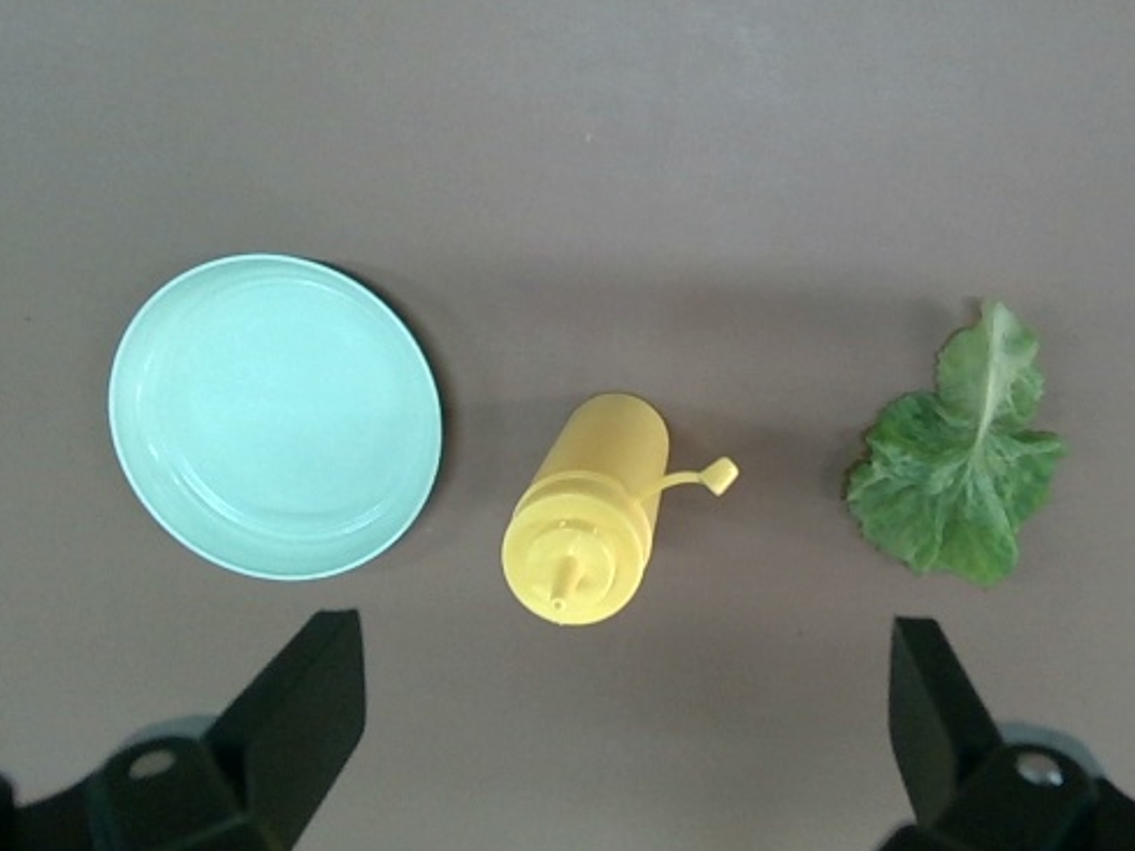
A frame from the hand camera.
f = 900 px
Estimate the lettuce leaf's real width, not how big it looks in the image. In mm, please. Roughly is fine. Say it as you would aloud. One hundred four millimetres
How long would the lettuce leaf be if I held it up to a ruler in mm? Roughly is fine. Say it as you would aloud. One hundred sixty millimetres
I'd like the distance from the camera to the lettuce leaf. In mm, please. Roughly is fine. Say it as you would aloud. Five hundred twenty-two millimetres
